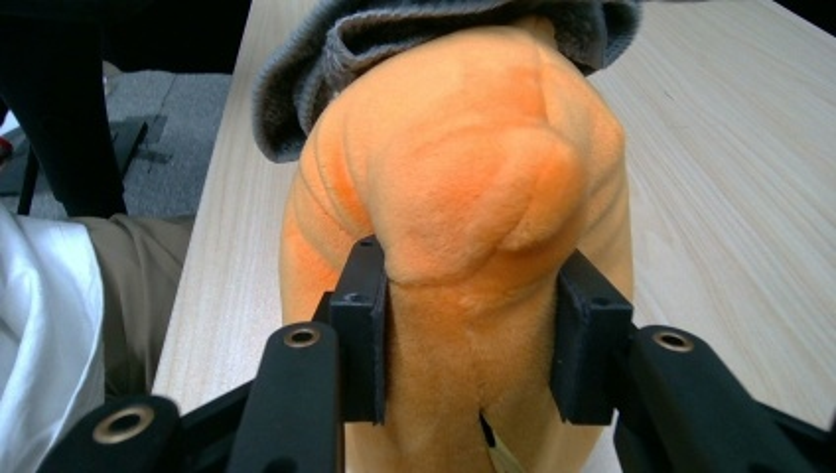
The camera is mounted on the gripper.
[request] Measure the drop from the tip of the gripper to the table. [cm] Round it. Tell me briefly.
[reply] To bring its tips level with the table, the hand must descend 9 centimeters.
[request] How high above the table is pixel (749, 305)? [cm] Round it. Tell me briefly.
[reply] Measured up from the table, pixel (749, 305) is at 0 centimeters.
